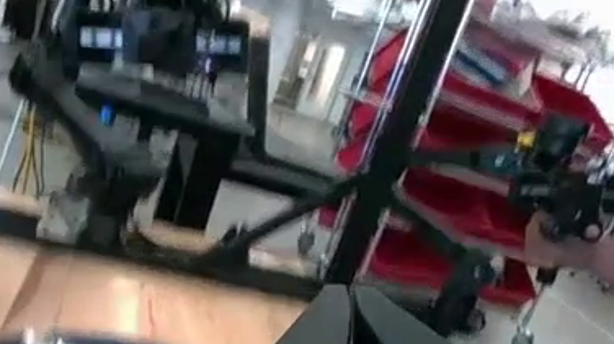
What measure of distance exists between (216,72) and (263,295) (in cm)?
38.1

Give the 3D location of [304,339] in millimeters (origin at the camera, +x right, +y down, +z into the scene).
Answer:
(0, 25, 76)

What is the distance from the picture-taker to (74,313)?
0.597 m

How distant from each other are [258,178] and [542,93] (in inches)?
87.47

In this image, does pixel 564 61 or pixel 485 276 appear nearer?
pixel 485 276

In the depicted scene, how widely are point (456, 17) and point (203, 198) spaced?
0.731 m

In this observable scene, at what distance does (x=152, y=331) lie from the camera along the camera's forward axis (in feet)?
2.039

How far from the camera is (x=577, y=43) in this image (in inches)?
113.77

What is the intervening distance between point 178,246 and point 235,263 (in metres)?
0.097

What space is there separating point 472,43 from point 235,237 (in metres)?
2.344

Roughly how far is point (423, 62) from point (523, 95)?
219.9cm

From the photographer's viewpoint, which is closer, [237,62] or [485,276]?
[237,62]

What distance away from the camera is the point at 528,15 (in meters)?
2.756

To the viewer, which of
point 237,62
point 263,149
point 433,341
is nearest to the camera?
point 433,341

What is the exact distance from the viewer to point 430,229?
907 mm

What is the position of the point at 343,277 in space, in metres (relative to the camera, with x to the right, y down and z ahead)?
(0.060, 0.176, 0.864)

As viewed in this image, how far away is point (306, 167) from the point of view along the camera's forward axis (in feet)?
4.466

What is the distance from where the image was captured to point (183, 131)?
119.8 cm

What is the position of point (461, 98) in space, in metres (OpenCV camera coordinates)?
(0.752, -0.355, 2.630)

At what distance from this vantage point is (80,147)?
717 mm

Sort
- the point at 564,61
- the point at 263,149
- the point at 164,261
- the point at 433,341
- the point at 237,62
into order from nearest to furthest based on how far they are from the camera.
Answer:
1. the point at 433,341
2. the point at 237,62
3. the point at 164,261
4. the point at 263,149
5. the point at 564,61

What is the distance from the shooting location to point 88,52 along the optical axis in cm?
58.9

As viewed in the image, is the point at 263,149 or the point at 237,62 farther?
the point at 263,149
